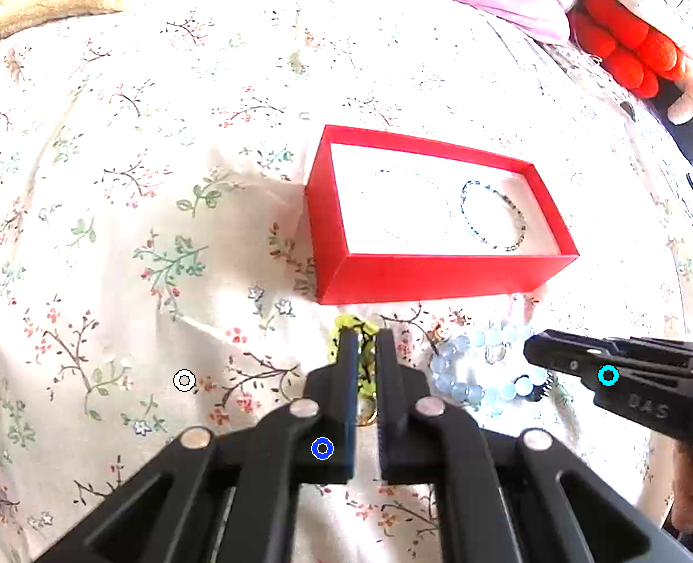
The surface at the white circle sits 16 centimetres from the camera.
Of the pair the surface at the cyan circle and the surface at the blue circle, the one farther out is the surface at the cyan circle.
